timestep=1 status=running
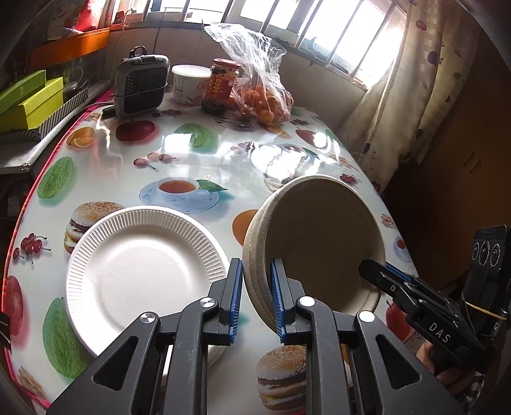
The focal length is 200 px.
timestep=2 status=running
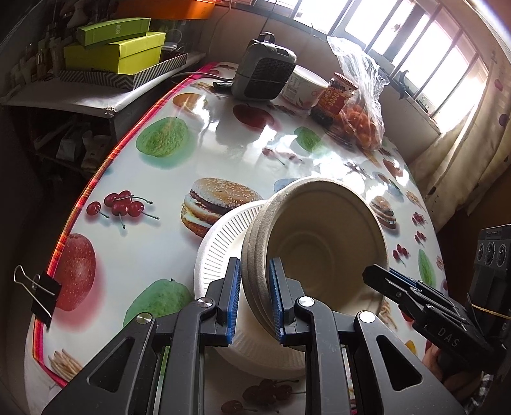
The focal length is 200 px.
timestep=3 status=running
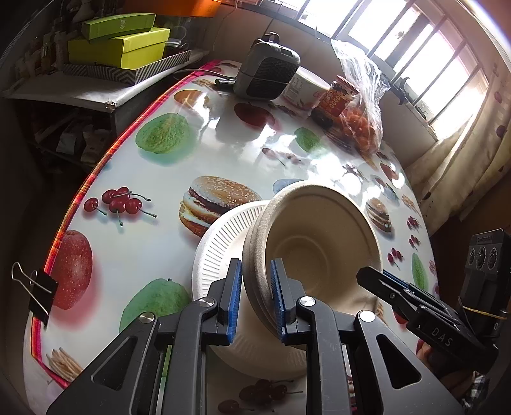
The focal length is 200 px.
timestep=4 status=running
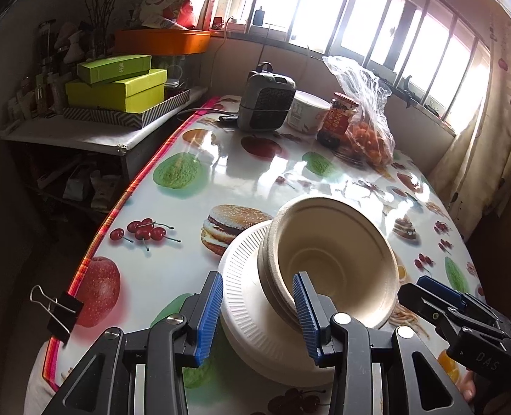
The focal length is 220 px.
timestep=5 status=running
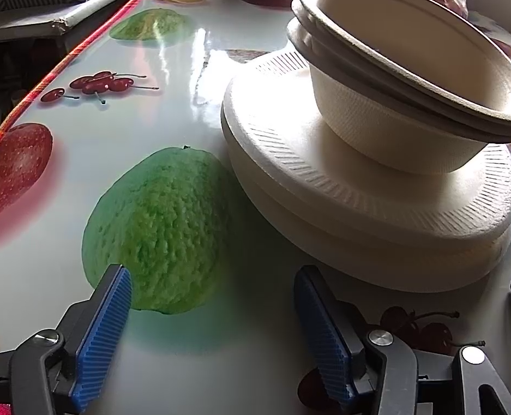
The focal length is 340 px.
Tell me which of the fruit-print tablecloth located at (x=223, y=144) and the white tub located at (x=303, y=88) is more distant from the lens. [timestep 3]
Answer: Depth comparison of the fruit-print tablecloth located at (x=223, y=144) and the white tub located at (x=303, y=88): the farther is the white tub.
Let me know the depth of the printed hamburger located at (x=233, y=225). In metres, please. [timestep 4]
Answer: Seen from the camera, the printed hamburger located at (x=233, y=225) lies at a depth of 0.265 m.
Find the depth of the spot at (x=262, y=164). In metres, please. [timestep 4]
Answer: In camera coordinates, the spot at (x=262, y=164) has a depth of 0.375 m.
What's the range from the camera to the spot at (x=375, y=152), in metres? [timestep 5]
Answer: From the lens, the spot at (x=375, y=152) is about 0.139 m away.
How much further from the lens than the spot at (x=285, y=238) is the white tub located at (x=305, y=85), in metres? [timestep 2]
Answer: The difference in camera distance, the white tub located at (x=305, y=85) minus the spot at (x=285, y=238), is 0.230 m.
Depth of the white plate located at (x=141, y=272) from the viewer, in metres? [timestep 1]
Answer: In camera coordinates, the white plate located at (x=141, y=272) has a depth of 0.171 m.
